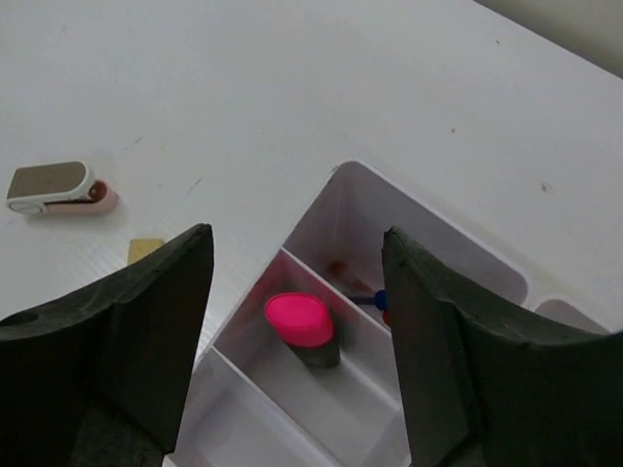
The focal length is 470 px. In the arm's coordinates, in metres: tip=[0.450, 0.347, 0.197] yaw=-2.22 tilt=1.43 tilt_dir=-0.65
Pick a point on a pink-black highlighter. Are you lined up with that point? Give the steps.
Pink-black highlighter: pixel (299, 318)
Spot straight below the gripper: (300, 294)
Offset right in the picture ≈ 0.000 m
Offset up in the picture ≈ -0.010 m
Picture right, in the arm's axes = (cos(yaw), sin(yaw)) = (cos(-2.22), sin(-2.22)) = (-0.605, -0.797)
Picture up, in the arm's axes = (-sin(yaw), cos(yaw)) = (0.797, -0.605)
Move = offset right * picture right + offset up * picture up = 0.000 * (-0.605, -0.797) + (-0.010) * (0.797, -0.605) = (-0.008, 0.006) m
Target = tip + move = (0.450, 0.347) + (-0.008, 0.006) = (0.442, 0.353) m
Distance to move = sqrt((-0.008)^2 + 0.006^2) = 0.010 m
Lined up (within 0.02 m)? 0.010 < 0.02, so yes
